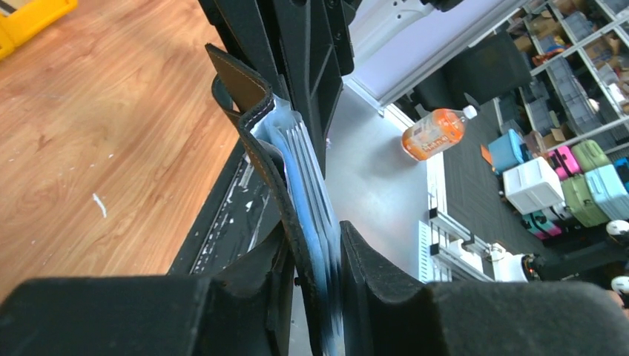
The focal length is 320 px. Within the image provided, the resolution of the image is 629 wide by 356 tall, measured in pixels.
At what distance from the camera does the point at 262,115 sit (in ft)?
0.374

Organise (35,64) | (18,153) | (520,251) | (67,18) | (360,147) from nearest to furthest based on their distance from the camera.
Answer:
(18,153) → (35,64) → (67,18) → (360,147) → (520,251)

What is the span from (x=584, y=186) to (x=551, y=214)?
42.4 centimetres

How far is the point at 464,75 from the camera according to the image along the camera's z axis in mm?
2414

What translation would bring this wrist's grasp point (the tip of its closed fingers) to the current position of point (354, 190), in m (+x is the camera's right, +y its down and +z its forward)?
(0.077, 0.003, 0.558)

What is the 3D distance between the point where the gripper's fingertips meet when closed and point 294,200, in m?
0.044

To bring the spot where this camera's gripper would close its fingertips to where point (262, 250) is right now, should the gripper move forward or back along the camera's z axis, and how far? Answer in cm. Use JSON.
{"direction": "back", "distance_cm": 5.0}

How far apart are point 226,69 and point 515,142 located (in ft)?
14.530

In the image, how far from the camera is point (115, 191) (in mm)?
410

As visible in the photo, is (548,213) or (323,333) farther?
(548,213)

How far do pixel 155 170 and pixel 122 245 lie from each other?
0.115 metres

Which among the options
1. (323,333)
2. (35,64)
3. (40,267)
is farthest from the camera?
(35,64)

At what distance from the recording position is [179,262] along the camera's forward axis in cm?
42.5

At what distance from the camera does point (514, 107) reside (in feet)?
15.232

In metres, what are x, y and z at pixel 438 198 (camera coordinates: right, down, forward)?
(0.343, 0.050, 0.926)

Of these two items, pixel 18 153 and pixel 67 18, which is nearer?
pixel 18 153

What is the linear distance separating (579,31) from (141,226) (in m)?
5.794

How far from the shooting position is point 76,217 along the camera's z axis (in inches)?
14.68

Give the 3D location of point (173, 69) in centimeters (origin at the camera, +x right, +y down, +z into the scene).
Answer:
(-25.1, -19.1, 54.4)

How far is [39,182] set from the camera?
36.5cm

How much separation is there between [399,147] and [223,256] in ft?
2.002

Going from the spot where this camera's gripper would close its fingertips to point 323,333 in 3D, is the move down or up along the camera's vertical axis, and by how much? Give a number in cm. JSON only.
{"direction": "down", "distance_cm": 2.9}

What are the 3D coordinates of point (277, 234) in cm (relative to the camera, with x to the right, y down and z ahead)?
(-1.5, 1.9, 11.4)

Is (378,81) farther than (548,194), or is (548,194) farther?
(548,194)

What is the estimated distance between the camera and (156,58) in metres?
0.532

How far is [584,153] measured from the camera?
11.482 feet

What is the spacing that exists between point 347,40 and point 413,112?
252.8 cm
